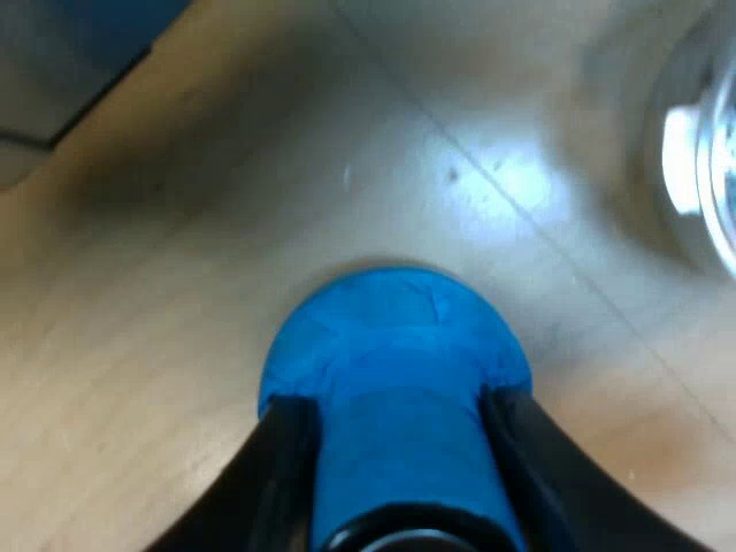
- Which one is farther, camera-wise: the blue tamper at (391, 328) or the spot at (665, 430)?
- the spot at (665, 430)
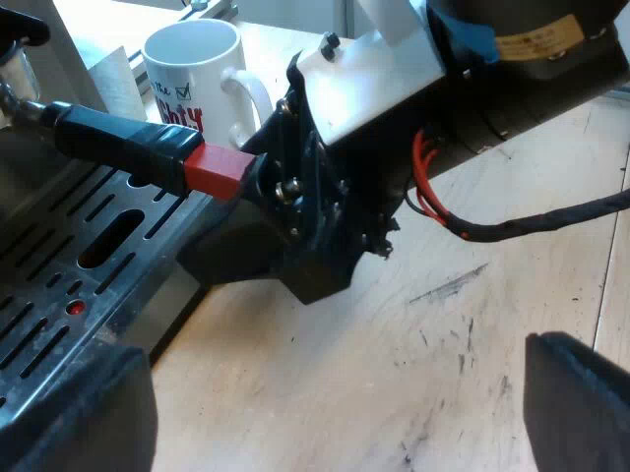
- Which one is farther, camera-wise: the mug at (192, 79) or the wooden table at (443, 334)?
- the mug
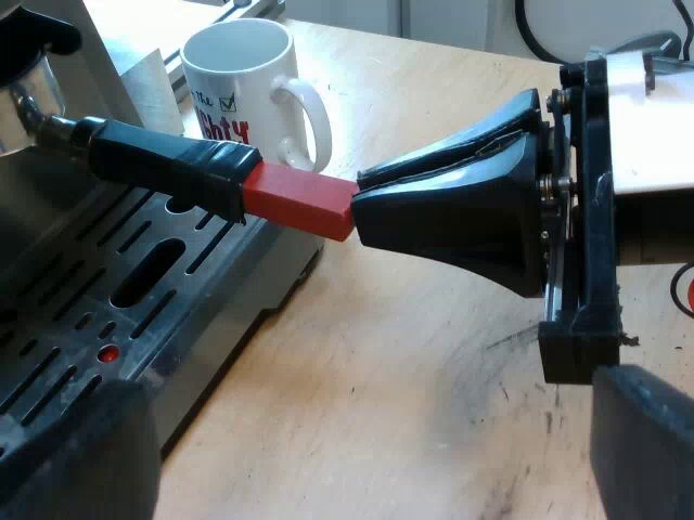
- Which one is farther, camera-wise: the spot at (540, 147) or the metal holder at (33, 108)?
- the metal holder at (33, 108)
